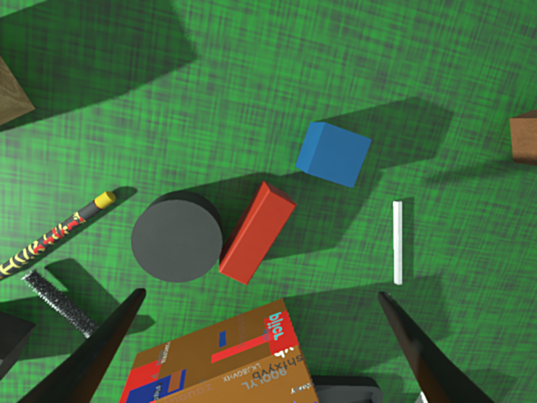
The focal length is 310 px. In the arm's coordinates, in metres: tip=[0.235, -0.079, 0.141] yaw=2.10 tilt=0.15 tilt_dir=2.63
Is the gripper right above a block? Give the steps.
Block: pixel (255, 232)
Spot straight below the gripper: (251, 247)
Offset right in the picture: about 0.002 m
Offset up in the picture: about 0.009 m
Picture right, in the arm's axes = (cos(yaw), sin(yaw)) = (cos(2.10), sin(2.10)) = (-0.505, 0.863)
Picture up, in the arm's axes = (-sin(yaw), cos(yaw)) = (-0.863, -0.505)
Move = offset right * picture right + offset up * picture up = 0.002 * (-0.505, 0.863) + 0.009 * (-0.863, -0.505) = (-0.009, -0.003) m
New position = tip + move = (0.235, -0.079) + (-0.009, -0.003) = (0.226, -0.082) m
Length of the move = sqrt((-0.009)^2 + (-0.003)^2) = 0.009 m
Lined up (within 0.02 m)? 0.009 < 0.02, so yes
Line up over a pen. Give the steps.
Pen: pixel (56, 233)
Spot straight below the gripper: (251, 247)
Offset right in the picture: about -0.116 m
Offset up in the picture: about 0.004 m
Picture right, in the arm's axes = (cos(yaw), sin(yaw)) = (cos(2.10), sin(2.10)) = (-0.505, 0.863)
Picture up, in the arm's axes = (-sin(yaw), cos(yaw)) = (-0.863, -0.505)
Move = offset right * picture right + offset up * picture up = -0.116 * (-0.505, 0.863) + 0.004 * (-0.863, -0.505) = (0.055, -0.102) m
New position = tip + move = (0.235, -0.079) + (0.055, -0.102) = (0.290, -0.181) m
Length of the move = sqrt(0.055^2 + (-0.102)^2) = 0.116 m
Lined up to begin with (within 0.02 m)? 0.116 >= 0.02, so no
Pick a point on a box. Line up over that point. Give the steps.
Box: pixel (226, 363)
Spot straight below the gripper: (251, 247)
Offset right in the picture: about -0.015 m
Offset up in the picture: about -0.068 m
Picture right, in the arm's axes = (cos(yaw), sin(yaw)) = (cos(2.10), sin(2.10)) = (-0.505, 0.863)
Picture up, in the arm's axes = (-sin(yaw), cos(yaw)) = (-0.863, -0.505)
Move = offset right * picture right + offset up * picture up = -0.015 * (-0.505, 0.863) + (-0.068) * (-0.863, -0.505) = (0.066, 0.021) m
New position = tip + move = (0.235, -0.079) + (0.066, 0.021) = (0.301, -0.058) m
Length of the move = sqrt(0.066^2 + 0.021^2) = 0.069 m
Lined up to begin with (within 0.02 m)? 0.069 >= 0.02, so no
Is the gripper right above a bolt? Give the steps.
Bolt: pixel (61, 303)
Spot straight below the gripper: (251, 247)
Offset right in the picture: about -0.118 m
Offset up in the picture: about -0.041 m
Picture right, in the arm's axes = (cos(yaw), sin(yaw)) = (cos(2.10), sin(2.10)) = (-0.505, 0.863)
Picture up, in the arm's axes = (-sin(yaw), cos(yaw)) = (-0.863, -0.505)
Move = offset right * picture right + offset up * picture up = -0.118 * (-0.505, 0.863) + (-0.041) * (-0.863, -0.505) = (0.095, -0.081) m
New position = tip + move = (0.235, -0.079) + (0.095, -0.081) = (0.330, -0.160) m
Length of the move = sqrt(0.095^2 + (-0.081)^2) = 0.125 m
Lined up (within 0.02 m)? 0.125 >= 0.02, so no
